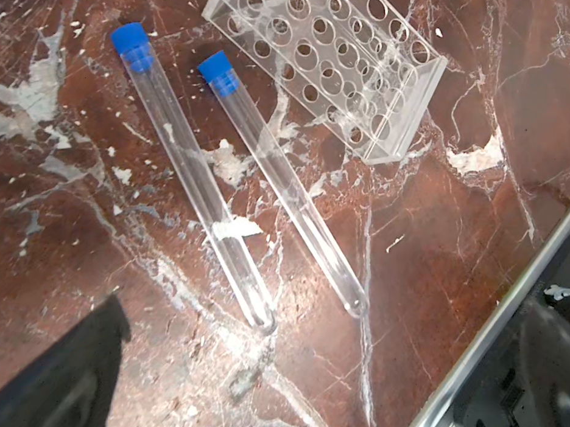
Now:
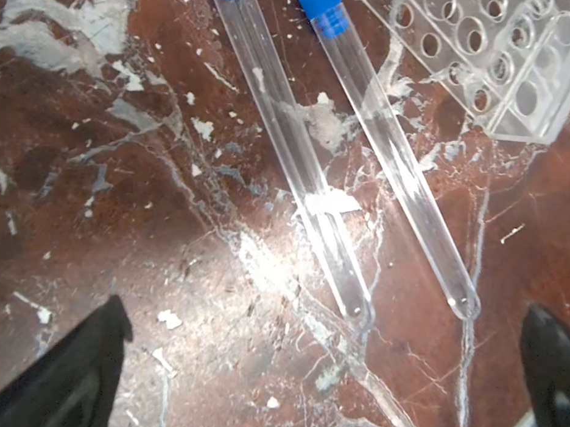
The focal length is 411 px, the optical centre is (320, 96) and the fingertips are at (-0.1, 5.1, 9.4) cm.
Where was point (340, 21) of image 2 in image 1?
[231, 82]
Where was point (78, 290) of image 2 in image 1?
[12, 321]
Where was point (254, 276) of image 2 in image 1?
[171, 296]
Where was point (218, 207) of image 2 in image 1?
[137, 239]
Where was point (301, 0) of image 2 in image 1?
[200, 69]
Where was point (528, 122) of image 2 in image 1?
[384, 145]
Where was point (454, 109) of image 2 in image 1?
[336, 144]
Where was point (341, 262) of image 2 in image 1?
[247, 278]
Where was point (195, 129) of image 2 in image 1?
[115, 176]
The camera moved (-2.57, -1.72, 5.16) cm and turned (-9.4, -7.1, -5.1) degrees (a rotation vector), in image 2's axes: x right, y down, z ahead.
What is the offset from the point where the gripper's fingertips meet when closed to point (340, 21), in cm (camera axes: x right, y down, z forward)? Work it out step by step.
Match in image 1: (231, 82)
Lens distortion: small
Without the rotation = (231, 82) rotated by (9.4, 7.1, 5.1) degrees = (287, 9)
Shift in x = 287 - 340 = -53 px
Pixels from centre = 287 - 320 = -33 px
Depth = (focal length × move right - pixels from centre × move ahead) / shift = (411 × (-2.57) - (-33) × 5.16) / (-53) = (-1056.27 - (-170.28)) / (-53) = -885.99 / (-53) = 16.7 cm
Right of the camera ≈ 0.8 cm
Down from the camera ≈ -2.9 cm
From the fingertips = (right, down, depth) - fingertips = (0.8, -2.9, 16.7) - (-0.1, 5.1, 9.4) = (0.9, -8.0, 7.3) cm
Between the fingers? no
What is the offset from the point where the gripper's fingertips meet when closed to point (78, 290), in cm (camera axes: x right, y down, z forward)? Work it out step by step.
Match in image 1: (12, 321)
Lens distortion: small
Without the rotation = (12, 321) rotated by (9.4, 7.1, 5.1) degrees = (88, 205)
Shift in y = 205 - 290 = -85 px
Pixels from centre = 205 - 96 = 109 px
Depth = (focal length × move down - pixels from centre × move ahead) / shift = (411 × (-1.72) - 109 × 5.16) / (-85) = (-706.92 - 562.44) / (-85) = -1269.36 / (-85) = 14.9 cm
Right of the camera ≈ -8.8 cm
Down from the camera ≈ 6.6 cm
From the fingertips = (right, down, depth) - fingertips = (-8.8, 6.6, 14.9) - (-0.1, 5.1, 9.4) = (-8.7, 1.5, 5.5) cm
Between the fingers? no
